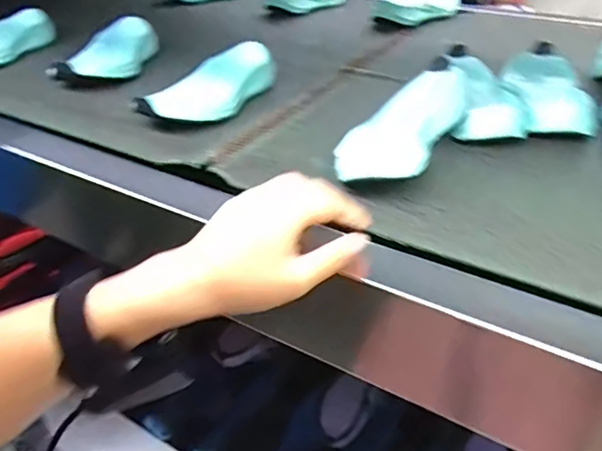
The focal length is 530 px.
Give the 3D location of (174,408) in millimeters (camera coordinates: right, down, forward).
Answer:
(-188, 271, 796)

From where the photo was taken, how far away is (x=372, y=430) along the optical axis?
29.79 inches

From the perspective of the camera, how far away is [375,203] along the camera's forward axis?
41.5cm

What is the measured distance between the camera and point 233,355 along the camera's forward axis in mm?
819

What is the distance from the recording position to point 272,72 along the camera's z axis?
2.053ft

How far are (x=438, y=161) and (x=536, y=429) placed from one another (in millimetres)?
458

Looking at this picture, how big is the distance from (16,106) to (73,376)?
1.697 feet

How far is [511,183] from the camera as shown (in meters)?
0.46

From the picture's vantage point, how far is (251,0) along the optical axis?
1.09 meters

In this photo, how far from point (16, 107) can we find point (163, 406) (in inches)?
18.10

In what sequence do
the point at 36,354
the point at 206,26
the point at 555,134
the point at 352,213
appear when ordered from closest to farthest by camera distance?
the point at 36,354 < the point at 352,213 < the point at 555,134 < the point at 206,26

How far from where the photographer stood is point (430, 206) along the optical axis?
43.0 centimetres

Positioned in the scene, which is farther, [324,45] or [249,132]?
[324,45]

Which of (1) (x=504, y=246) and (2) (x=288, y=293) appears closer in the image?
(2) (x=288, y=293)

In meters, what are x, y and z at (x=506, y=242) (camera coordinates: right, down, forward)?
(0.152, 0.013, 0.388)

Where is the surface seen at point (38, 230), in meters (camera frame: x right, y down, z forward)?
(-0.569, 0.010, 1.171)

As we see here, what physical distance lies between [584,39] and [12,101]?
0.78m

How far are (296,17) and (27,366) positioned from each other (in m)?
0.75

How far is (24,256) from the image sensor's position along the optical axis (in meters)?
1.14

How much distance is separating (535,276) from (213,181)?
28.1 centimetres

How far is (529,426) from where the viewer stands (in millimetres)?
720

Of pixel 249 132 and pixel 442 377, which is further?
pixel 442 377

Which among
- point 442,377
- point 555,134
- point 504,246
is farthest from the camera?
point 442,377
